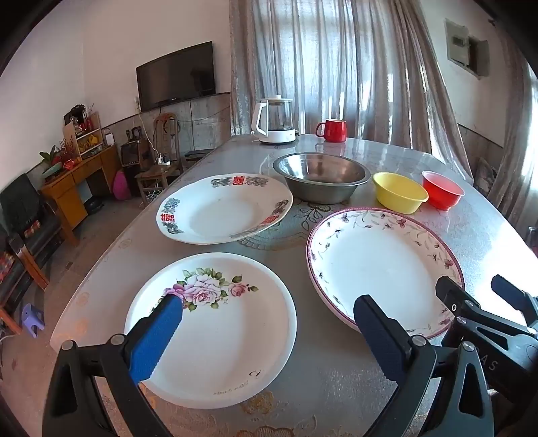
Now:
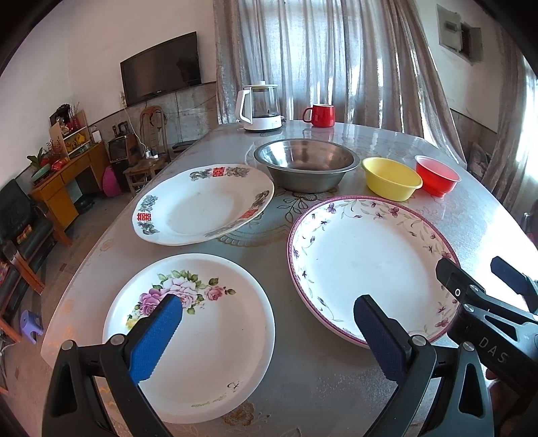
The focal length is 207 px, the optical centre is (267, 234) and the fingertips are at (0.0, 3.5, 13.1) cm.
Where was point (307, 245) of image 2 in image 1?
[323, 250]
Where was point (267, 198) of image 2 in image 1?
[287, 206]
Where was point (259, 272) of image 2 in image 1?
[279, 272]
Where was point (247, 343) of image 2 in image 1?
[269, 335]
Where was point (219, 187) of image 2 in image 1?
[239, 195]
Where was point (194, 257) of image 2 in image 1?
[219, 256]
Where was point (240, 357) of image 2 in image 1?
[262, 348]
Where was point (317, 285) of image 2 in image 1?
[332, 286]
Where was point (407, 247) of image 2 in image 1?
[413, 255]
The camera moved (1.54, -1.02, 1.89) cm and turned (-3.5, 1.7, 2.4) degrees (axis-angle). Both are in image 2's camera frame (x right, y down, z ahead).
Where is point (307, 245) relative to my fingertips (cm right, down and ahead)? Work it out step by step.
Same point in image 1: (323, 250)
Lens distortion: small
With the camera's turn undone = (323, 250) rotated by (3.5, -1.7, -2.4) degrees = (317, 235)
Disparity in x = 317 − 307 = 10 px
Pixels from centre = 317 − 267 = 50 px
Depth = (focal length × move right − pixels from centre × move ahead) / disparity = (207 × 1.54 − 50 × 1.89) / 10 = (318.78 − 94.5) / 10 = 224.28 / 10 = 22.4 cm
Right of the camera = (x − centre x) × depth / focal length = (307 − 267) × 22.4 / 207 = 4.3 cm
Down from the camera = (y − centre y) × depth / focal length = (245 − 234) × 22.4 / 207 = 1.2 cm
Offset = (right, down, depth) − fingertips = (4.3, 1.2, 22.4) − (0.0, 3.5, 13.1) = (4.3, -2.3, 9.3) cm
Between the fingers? no
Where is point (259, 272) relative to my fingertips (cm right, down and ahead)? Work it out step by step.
Same point in image 1: (279, 272)
Lens distortion: small
With the camera's turn undone = (279, 272) rotated by (3.5, -1.7, -2.4) degrees = (274, 259)
Disparity in x = 274 − 259 = 15 px
Pixels from centre = 274 − 267 = 7 px
Depth = (focal length × move right − pixels from centre × move ahead) / disparity = (207 × 1.54 − 7 × 1.89) / 15 = (318.78 − 13.23) / 15 = 305.55 / 15 = 20.4 cm
Right of the camera = (x − centre x) × depth / focal length = (259 − 267) × 20.4 / 207 = -0.8 cm
Down from the camera = (y − centre y) × depth / focal length = (272 − 234) × 20.4 / 207 = 3.7 cm
Offset = (right, down, depth) − fingertips = (-0.8, 3.7, 20.4) − (0.0, 3.5, 13.1) = (-0.8, 0.2, 7.3) cm
Between the fingers? no
